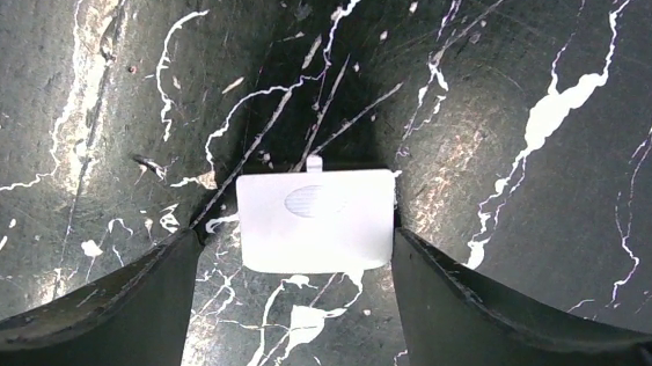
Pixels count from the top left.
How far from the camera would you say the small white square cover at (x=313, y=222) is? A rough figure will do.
About 6 in from the camera.
